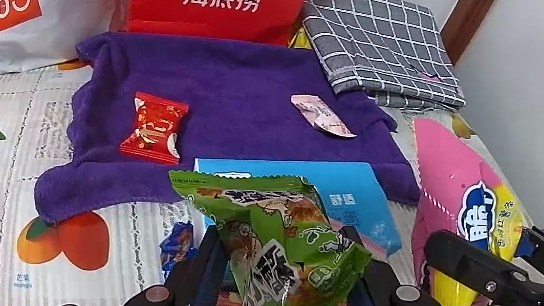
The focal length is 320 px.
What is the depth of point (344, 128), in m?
0.375
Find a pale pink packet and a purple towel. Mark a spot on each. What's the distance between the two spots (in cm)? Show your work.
Pale pink packet: pixel (313, 109), depth: about 36.6 cm
Purple towel: pixel (236, 88), depth: about 37.8 cm
Offset in the image plane: about 9.7 cm
Depth offset = 37.8 - 36.6 = 1.2 cm
Distance = sqrt(offset in the image plane^2 + depth offset^2) = sqrt(9.7^2 + 1.2^2) = 9.8 cm
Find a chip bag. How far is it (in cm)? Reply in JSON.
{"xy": [464, 199], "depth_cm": 13.2}
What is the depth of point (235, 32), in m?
0.391
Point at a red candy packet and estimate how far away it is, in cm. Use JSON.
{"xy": [157, 120], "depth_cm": 27.4}
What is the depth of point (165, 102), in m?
0.298
